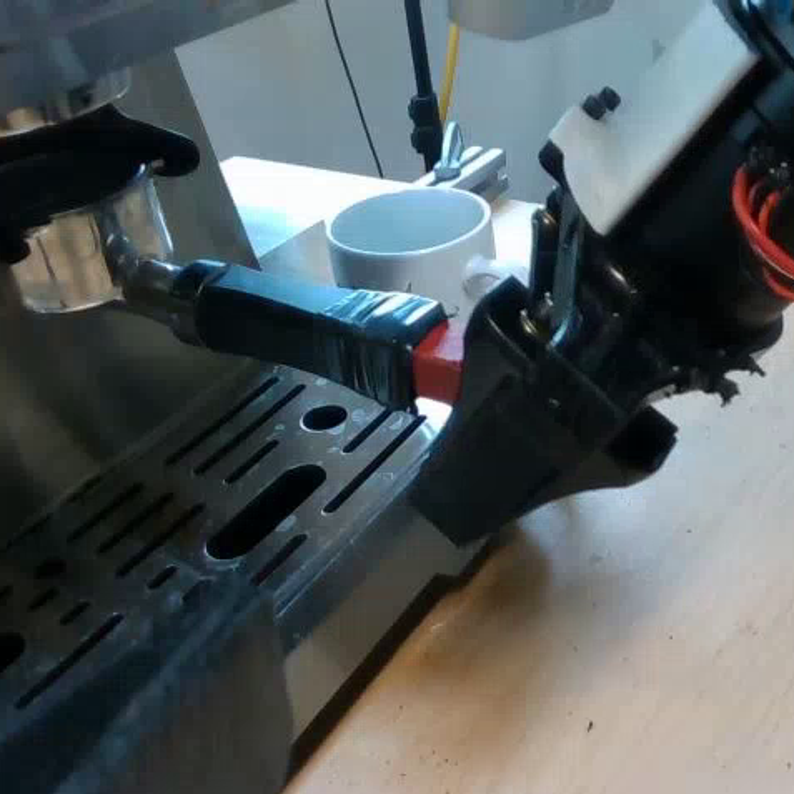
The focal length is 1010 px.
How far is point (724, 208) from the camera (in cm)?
21.7
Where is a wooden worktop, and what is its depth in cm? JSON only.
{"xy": [793, 533], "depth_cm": 42.3}
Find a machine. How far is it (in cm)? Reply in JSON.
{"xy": [92, 398], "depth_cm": 39.1}
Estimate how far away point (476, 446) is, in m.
0.272
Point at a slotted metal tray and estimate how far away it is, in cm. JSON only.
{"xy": [242, 515], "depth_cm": 37.4}
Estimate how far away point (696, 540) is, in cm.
42.4
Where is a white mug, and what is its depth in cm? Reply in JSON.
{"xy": [411, 233], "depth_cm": 52.7}
